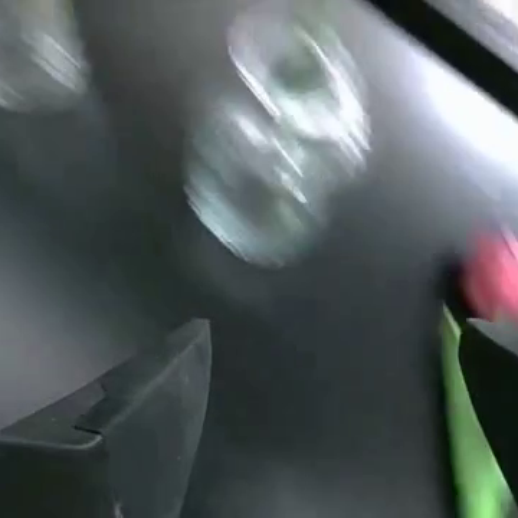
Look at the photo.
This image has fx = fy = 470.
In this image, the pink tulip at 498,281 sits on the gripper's right.
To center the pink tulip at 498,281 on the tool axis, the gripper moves 9 cm to the right and 4 cm down.
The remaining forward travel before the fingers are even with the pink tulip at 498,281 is 12 cm.
